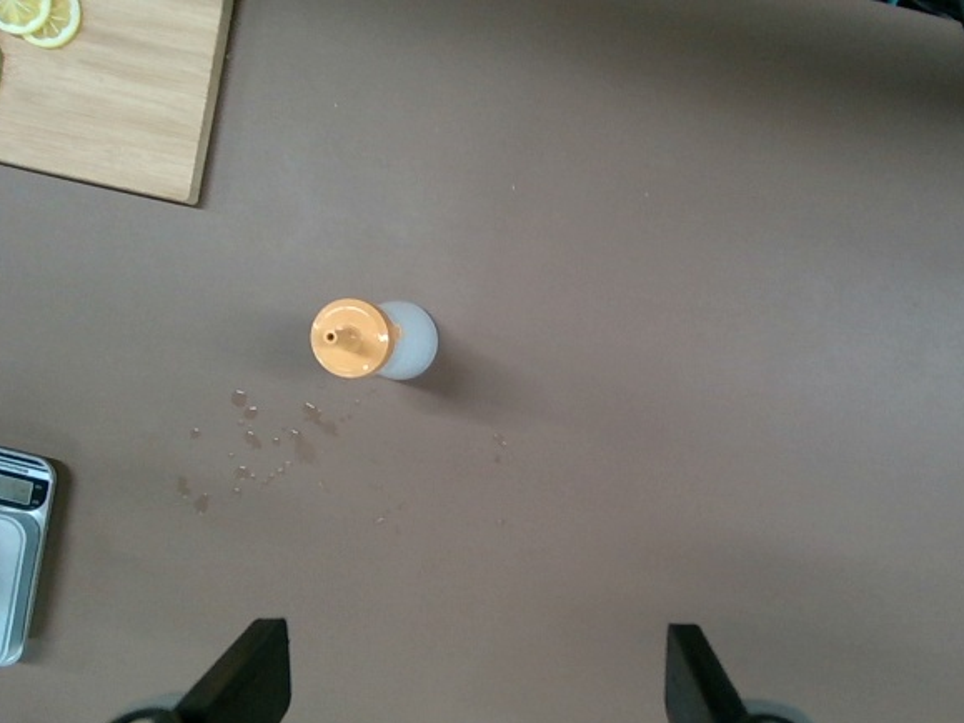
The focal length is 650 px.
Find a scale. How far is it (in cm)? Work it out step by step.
Position in the image: (19, 475)
Edges: (22, 453), (22, 652)
Span in the image = 652 − 453 = 199 px
Physical span ≈ 18.9 cm
Depth = focal length × physical span ÷ span in the image = 650 × 18.9 ÷ 199 = 61.7 cm
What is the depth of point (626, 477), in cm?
59.8
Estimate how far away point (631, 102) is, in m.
0.569
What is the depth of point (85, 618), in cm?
62.1
